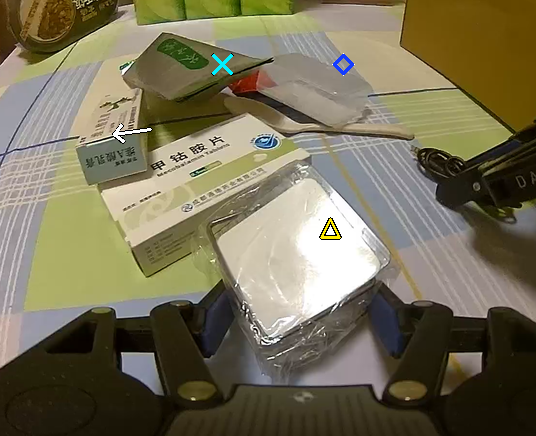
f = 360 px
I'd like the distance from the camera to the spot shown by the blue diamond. roughly 14.5 inches
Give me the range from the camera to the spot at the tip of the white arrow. roughly 7.4 inches
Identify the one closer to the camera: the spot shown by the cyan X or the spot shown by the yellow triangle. the spot shown by the yellow triangle
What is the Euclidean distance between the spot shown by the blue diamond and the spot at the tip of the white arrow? roughly 10.9 inches
